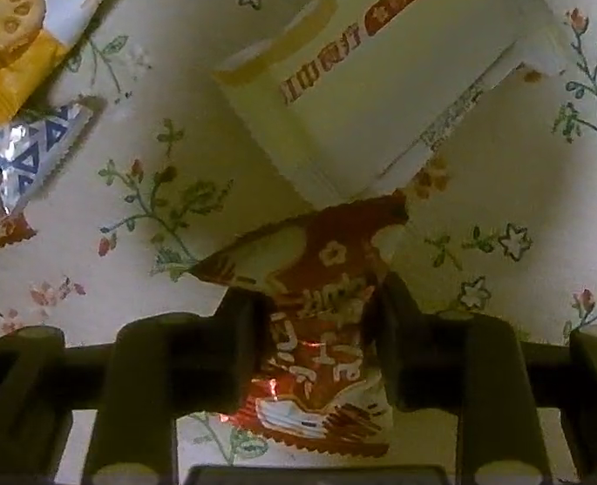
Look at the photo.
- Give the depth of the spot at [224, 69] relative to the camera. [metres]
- I'd estimate 0.170 metres.
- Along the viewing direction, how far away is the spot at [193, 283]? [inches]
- I'd say 7.1 inches.
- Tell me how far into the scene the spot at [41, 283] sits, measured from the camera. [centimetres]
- I'd estimate 18.6 centimetres.
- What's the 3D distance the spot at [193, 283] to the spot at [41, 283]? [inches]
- Somewhere around 1.9 inches.
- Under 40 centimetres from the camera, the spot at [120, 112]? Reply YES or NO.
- YES
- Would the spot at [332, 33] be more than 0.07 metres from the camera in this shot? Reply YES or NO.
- YES
